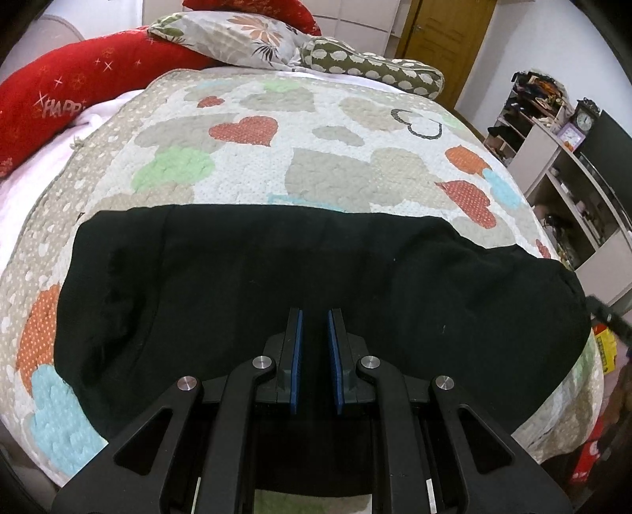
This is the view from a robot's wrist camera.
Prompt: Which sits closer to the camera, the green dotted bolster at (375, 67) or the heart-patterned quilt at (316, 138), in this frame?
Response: The heart-patterned quilt is closer.

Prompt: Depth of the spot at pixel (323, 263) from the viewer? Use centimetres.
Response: I'd estimate 14.2 cm.

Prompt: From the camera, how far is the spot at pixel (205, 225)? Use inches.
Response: 5.2 in, roughly.

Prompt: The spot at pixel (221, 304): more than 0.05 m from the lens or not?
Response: yep

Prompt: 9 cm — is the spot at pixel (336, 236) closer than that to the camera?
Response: nope

